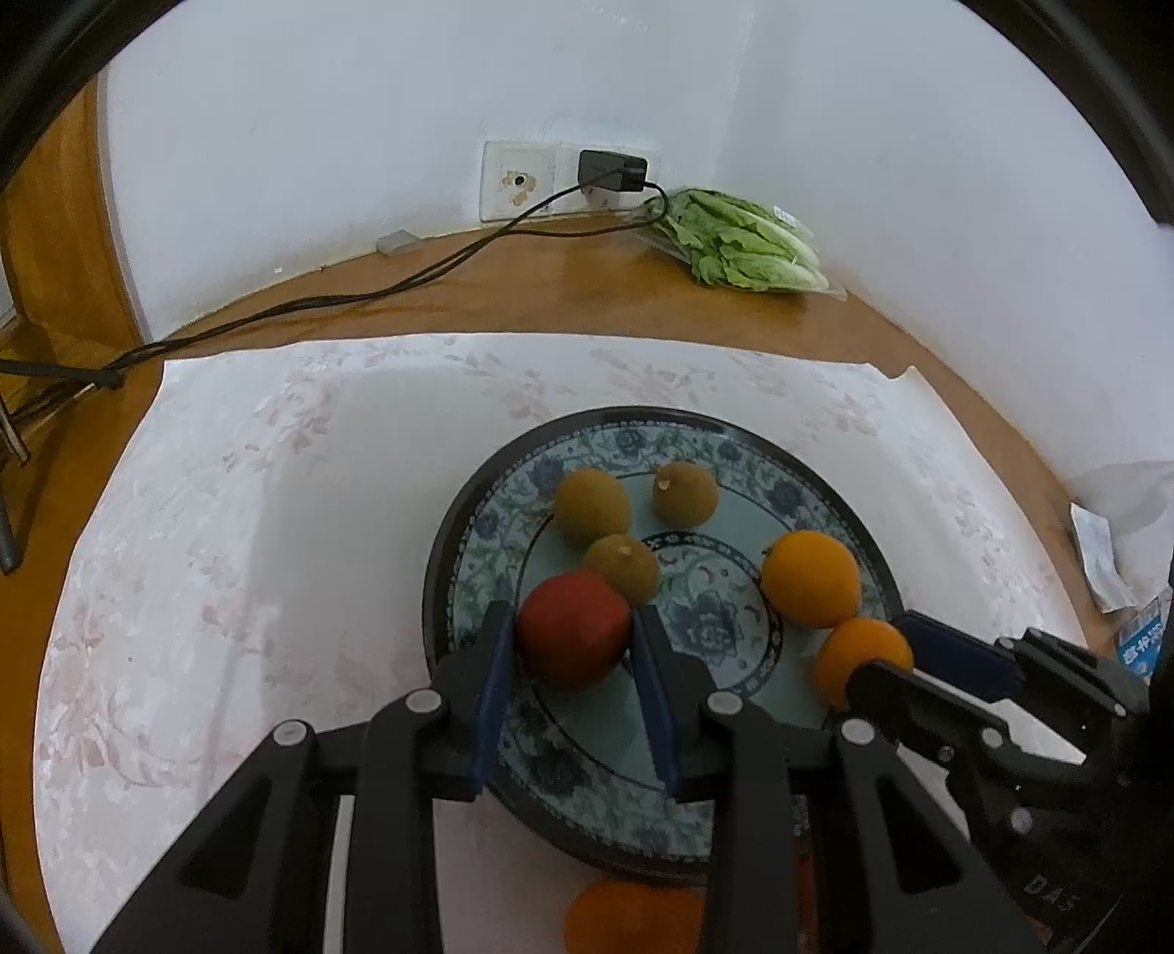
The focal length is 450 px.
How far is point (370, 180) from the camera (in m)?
0.283
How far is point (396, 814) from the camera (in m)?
0.051
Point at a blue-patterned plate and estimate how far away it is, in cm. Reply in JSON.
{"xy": [572, 773], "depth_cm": 10.4}
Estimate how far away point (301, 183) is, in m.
0.242
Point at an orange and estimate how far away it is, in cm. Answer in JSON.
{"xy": [808, 571], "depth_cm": 13.0}
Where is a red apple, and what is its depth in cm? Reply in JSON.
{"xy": [572, 624], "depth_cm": 10.8}
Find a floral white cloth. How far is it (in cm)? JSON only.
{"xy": [246, 581], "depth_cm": 12.8}
